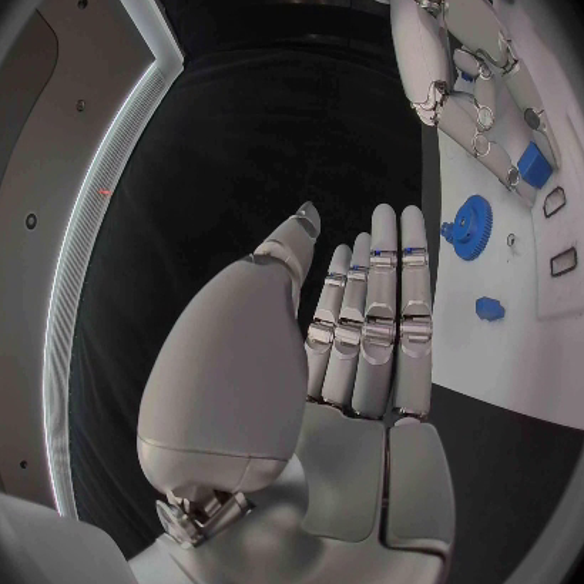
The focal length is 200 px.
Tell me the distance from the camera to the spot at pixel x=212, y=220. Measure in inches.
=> about 24.9 inches
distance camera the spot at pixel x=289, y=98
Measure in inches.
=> about 26.2 inches
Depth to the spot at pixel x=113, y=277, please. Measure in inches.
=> about 26.8 inches
